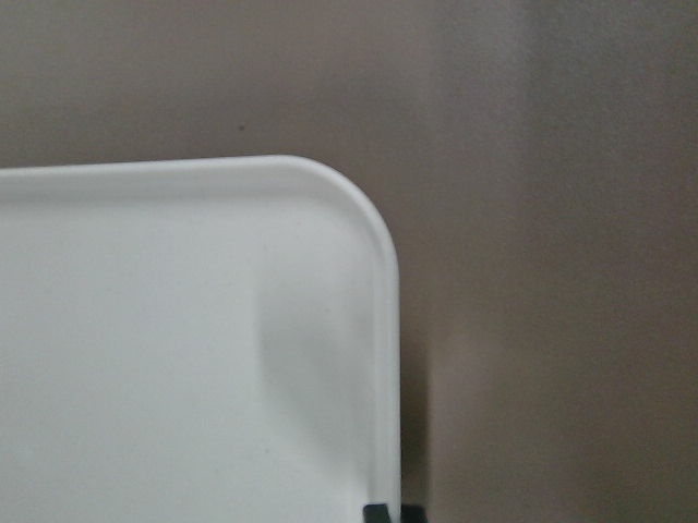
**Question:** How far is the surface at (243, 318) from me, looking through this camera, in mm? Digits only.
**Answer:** 211

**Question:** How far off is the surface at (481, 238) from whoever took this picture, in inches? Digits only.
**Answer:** 9.0

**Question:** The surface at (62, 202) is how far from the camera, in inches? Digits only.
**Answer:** 8.7

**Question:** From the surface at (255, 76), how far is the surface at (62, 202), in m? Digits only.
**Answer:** 0.117

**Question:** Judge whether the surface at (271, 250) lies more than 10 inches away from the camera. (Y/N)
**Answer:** N.

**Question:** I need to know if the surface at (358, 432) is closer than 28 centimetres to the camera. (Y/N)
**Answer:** Y.

